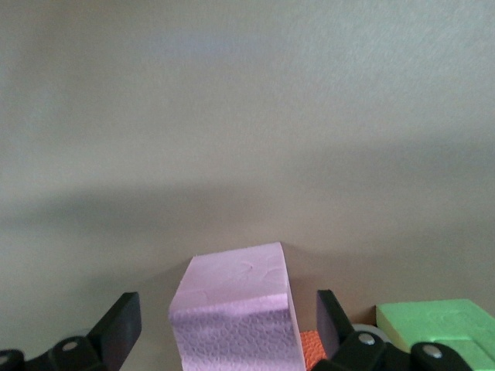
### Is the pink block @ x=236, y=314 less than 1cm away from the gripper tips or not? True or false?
false

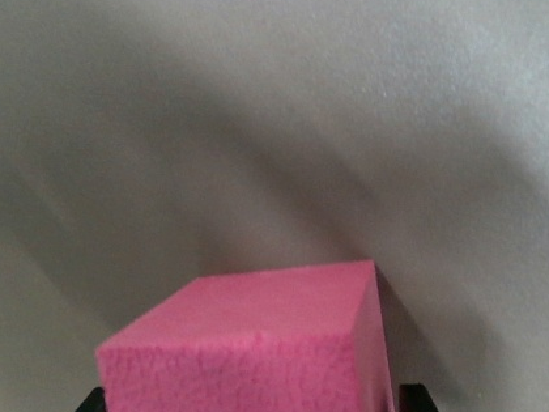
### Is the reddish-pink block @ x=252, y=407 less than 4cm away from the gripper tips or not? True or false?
false

